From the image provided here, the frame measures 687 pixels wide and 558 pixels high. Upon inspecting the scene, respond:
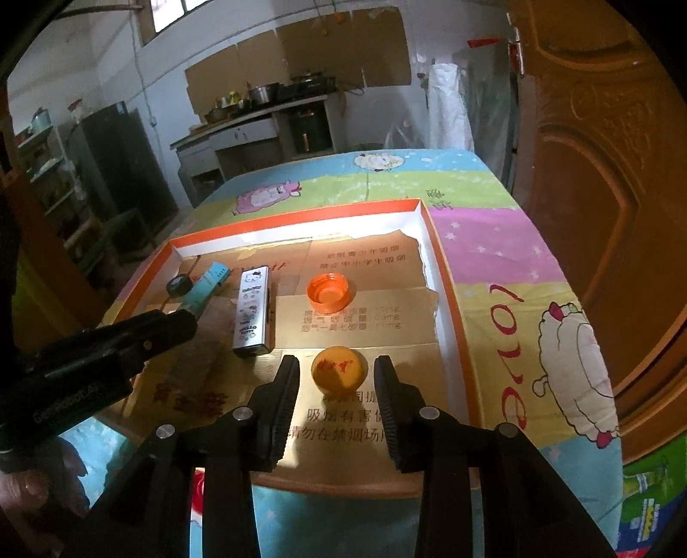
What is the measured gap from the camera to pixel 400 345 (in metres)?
0.161

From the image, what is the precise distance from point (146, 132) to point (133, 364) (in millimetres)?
3041

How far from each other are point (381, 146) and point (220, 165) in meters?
1.143

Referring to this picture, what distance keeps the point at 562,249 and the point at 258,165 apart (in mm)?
1880

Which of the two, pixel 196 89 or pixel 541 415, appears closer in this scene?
pixel 541 415

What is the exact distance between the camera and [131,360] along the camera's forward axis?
9.2 centimetres

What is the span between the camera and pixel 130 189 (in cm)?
185.9

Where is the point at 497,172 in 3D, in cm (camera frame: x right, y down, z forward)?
(77.8, -59.5, 102.6)

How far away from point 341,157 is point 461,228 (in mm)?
320

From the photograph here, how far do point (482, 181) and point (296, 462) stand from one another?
1.290 ft

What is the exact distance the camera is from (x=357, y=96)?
149.5 cm

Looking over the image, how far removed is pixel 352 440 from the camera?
0.127 metres

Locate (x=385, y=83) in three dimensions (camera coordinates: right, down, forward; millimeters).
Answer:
(335, -1486, 1417)

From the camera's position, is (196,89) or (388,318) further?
(196,89)

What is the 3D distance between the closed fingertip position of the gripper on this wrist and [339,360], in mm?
19

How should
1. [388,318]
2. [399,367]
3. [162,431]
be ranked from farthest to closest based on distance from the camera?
[388,318], [399,367], [162,431]

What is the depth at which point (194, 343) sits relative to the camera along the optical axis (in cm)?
17.4

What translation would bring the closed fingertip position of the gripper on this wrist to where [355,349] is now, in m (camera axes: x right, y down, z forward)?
(0.010, -0.002, 0.036)

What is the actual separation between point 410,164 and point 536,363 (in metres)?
0.365

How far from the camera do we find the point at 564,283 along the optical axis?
6.60 inches

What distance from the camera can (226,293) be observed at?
22.5 cm

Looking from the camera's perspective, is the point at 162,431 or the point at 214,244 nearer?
the point at 162,431

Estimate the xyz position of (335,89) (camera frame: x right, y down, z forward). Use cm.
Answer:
(-1.7, -127.2, 128.5)

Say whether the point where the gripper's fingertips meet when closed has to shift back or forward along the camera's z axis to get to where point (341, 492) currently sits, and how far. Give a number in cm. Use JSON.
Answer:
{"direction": "back", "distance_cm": 2.3}

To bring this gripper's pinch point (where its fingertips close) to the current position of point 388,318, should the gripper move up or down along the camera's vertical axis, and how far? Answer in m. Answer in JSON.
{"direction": "up", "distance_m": 0.020}

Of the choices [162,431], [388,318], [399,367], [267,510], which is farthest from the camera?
[388,318]

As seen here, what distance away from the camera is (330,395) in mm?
146
